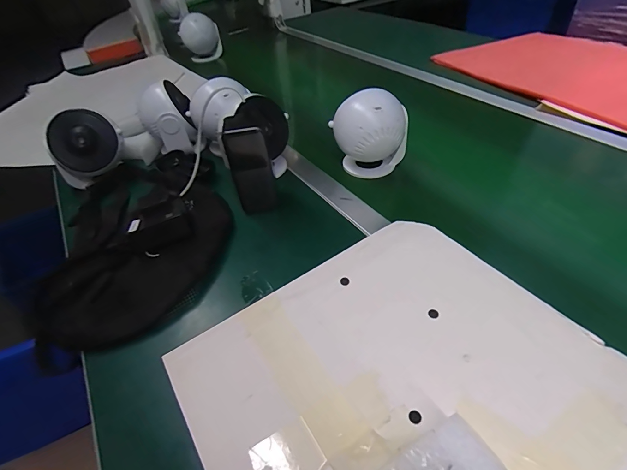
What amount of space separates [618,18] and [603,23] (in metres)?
0.03

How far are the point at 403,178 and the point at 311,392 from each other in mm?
1174

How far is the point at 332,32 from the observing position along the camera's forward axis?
4.893 ft

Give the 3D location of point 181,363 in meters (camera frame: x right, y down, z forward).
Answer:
(-0.132, 0.128, 0.357)

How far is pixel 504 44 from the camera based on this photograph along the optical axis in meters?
0.96

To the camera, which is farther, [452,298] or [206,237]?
[206,237]

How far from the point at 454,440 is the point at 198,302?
0.29 meters

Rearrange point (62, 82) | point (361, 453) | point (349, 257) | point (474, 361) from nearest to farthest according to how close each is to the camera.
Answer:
point (361, 453)
point (474, 361)
point (349, 257)
point (62, 82)

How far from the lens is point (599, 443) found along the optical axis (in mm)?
274

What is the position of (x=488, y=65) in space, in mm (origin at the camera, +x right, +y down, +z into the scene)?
(432, -419, 876)

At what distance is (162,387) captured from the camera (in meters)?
0.34

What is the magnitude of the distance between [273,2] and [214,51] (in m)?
0.35

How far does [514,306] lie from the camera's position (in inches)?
14.10

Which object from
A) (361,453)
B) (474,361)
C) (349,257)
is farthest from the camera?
(349,257)

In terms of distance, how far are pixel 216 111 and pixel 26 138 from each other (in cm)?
68.3

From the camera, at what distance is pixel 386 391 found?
1.043ft

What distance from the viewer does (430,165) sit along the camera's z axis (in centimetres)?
132.1

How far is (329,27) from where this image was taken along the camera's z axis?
1.48 m

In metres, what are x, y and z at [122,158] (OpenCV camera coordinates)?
(-0.350, -0.140, 0.657)

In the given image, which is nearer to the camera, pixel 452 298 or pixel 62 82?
pixel 452 298

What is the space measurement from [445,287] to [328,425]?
190 mm

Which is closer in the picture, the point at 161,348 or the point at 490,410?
the point at 490,410

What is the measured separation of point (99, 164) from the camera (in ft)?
1.95
